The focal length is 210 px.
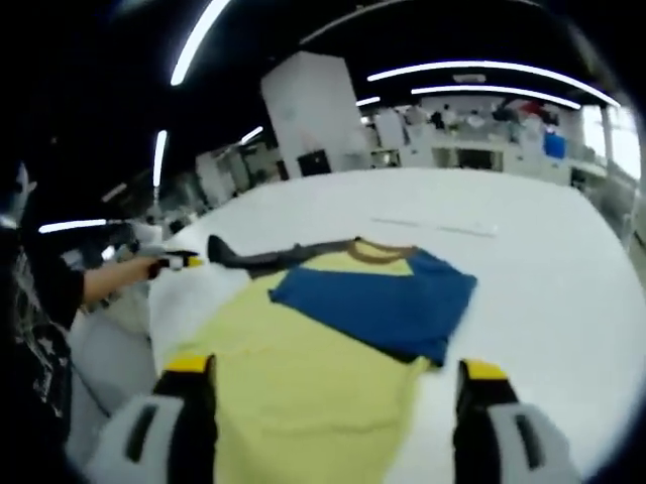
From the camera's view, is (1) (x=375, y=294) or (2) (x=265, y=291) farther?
(2) (x=265, y=291)

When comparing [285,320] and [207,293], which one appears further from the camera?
[207,293]

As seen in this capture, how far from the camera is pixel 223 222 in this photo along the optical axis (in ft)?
3.264

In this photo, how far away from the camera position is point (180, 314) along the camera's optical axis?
0.379 meters

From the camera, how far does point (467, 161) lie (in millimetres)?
2387

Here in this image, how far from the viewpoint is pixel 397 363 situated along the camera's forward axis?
197 mm

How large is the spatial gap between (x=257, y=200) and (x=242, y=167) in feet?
15.396

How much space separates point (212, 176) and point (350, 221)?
5416 mm

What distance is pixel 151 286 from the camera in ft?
1.884

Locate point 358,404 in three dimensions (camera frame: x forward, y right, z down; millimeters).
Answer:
(168, 25, 137)

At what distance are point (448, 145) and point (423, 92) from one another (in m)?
4.544

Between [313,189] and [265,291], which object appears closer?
[265,291]

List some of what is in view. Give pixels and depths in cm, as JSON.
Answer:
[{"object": "blue sleeve", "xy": [389, 303], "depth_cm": 26.6}, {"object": "brown collar", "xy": [379, 252], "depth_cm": 37.5}, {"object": "black sleeve", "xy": [263, 257], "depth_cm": 47.0}, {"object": "thin pale strip", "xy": [434, 227], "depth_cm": 41.5}]

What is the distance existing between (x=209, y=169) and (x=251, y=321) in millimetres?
5583

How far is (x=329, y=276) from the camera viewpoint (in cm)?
35.2

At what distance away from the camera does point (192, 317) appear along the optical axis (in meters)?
0.361

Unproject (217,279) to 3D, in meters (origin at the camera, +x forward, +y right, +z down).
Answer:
(0.465, -0.281, 0.046)

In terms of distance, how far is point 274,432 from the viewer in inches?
6.15
